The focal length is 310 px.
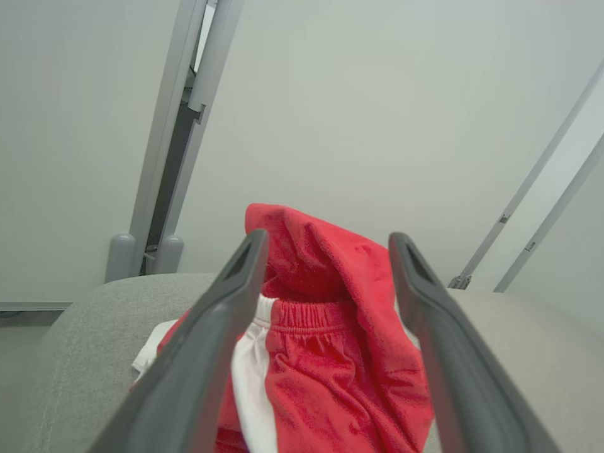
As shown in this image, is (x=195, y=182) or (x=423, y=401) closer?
(x=423, y=401)

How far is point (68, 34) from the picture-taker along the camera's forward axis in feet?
1.335

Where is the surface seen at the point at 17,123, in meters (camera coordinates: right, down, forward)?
(-0.387, -0.140, 0.435)

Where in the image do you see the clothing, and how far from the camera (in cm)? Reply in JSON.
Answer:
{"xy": [322, 352], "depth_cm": 18.3}

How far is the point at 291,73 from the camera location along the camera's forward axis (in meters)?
0.542

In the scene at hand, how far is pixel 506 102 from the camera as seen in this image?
781mm

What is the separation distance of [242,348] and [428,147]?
728mm

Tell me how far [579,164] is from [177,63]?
1.233 m

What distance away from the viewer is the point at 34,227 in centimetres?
51.2

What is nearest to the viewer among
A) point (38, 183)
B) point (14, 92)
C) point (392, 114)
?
point (14, 92)

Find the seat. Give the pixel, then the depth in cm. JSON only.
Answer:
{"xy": [89, 327], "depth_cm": 28.4}

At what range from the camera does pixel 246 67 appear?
511 mm

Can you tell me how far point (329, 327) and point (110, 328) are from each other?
211mm

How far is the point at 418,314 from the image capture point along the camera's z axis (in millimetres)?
78

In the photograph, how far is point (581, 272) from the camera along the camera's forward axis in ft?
2.788

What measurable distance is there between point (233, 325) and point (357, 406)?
130 millimetres

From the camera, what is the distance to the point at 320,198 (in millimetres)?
713

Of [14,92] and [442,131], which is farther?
[442,131]

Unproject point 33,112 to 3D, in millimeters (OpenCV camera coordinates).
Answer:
(-367, -156, 436)
